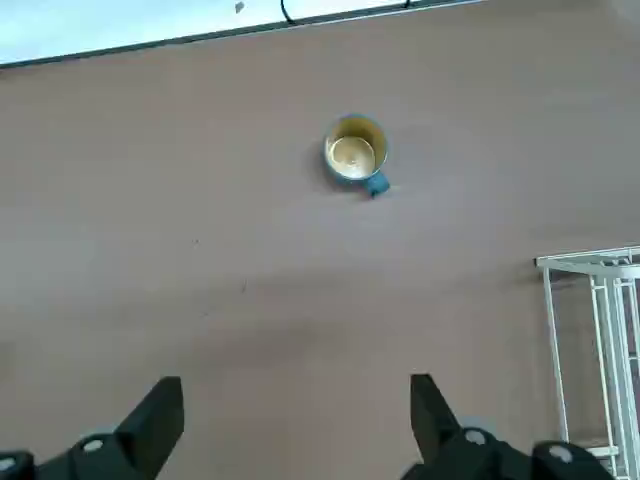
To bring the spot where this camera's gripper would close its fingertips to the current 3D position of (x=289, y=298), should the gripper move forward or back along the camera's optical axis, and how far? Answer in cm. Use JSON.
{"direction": "forward", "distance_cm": 42.8}

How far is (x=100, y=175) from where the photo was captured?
23.13 inches

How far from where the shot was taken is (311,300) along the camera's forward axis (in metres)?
0.582

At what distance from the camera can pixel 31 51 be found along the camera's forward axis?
58.7 cm

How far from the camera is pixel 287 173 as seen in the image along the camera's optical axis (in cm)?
58.0

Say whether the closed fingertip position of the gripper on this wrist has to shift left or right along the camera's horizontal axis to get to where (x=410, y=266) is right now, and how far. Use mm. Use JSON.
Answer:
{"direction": "right", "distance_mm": 141}

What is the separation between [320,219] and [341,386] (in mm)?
254

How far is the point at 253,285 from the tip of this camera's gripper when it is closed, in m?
0.439

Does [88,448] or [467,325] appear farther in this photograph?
[467,325]

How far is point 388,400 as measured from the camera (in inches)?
22.91

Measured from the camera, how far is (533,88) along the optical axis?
56.9 cm

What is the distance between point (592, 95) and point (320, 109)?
1.320ft

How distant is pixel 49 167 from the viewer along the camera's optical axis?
0.589m

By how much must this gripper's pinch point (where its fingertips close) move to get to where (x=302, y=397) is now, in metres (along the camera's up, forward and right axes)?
(-0.182, 0.430, -0.020)

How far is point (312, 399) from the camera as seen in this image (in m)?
0.585

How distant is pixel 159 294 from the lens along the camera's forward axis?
1.930 ft

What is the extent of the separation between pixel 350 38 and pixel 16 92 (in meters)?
0.515

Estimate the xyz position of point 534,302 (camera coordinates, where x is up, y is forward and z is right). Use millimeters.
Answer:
(-91, 573, 318)

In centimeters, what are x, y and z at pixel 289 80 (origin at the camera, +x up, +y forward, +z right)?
(24.1, 57.8, -4.8)

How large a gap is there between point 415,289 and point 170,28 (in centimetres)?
54.0

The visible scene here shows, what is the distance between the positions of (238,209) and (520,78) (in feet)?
1.517

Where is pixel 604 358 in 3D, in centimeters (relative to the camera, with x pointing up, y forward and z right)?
(-17.4, 57.0, 42.1)

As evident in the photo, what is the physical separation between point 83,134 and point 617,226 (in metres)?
0.814

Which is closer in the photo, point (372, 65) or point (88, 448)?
point (88, 448)
